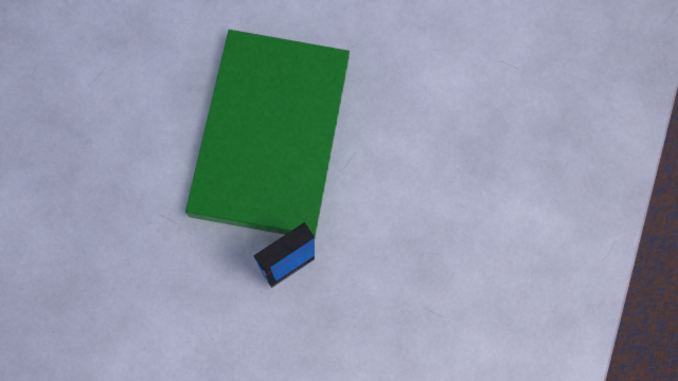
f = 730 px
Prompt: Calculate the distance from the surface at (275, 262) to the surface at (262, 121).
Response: ~12 centimeters.

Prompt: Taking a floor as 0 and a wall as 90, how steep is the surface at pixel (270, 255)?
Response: ~1 deg.

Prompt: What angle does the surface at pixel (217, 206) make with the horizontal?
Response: ~0 deg.

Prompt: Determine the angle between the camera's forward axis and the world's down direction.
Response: ~14 deg.

